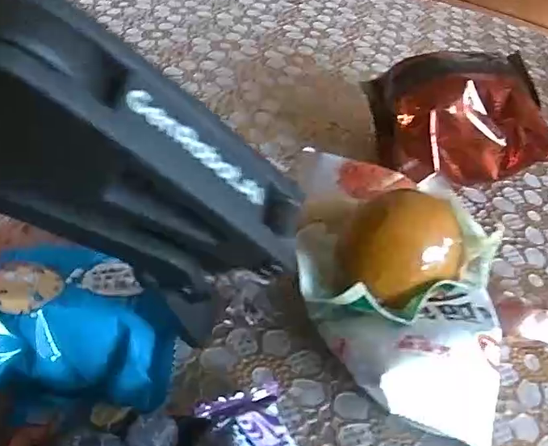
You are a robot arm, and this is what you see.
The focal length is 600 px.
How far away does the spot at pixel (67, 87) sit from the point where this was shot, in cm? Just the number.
8
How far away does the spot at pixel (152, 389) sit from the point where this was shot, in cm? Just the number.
16
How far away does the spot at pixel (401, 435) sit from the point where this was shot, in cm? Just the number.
19
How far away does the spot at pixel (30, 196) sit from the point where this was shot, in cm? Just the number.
10
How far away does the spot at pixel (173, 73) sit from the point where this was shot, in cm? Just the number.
35
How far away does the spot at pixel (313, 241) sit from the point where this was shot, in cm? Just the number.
20
